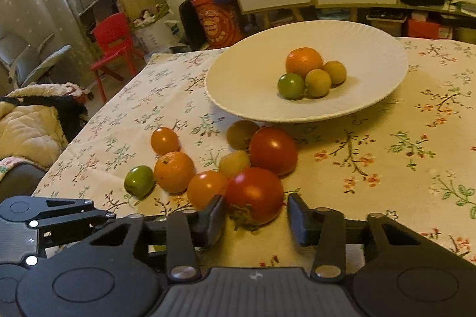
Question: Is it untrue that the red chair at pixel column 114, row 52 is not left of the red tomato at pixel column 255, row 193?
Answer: Yes.

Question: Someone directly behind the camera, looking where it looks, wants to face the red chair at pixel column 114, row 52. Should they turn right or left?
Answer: Left.

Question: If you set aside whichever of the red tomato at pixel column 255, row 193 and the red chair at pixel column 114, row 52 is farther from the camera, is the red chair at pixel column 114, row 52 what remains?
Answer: No.

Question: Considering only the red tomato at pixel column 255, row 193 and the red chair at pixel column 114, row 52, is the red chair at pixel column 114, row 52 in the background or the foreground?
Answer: The background.

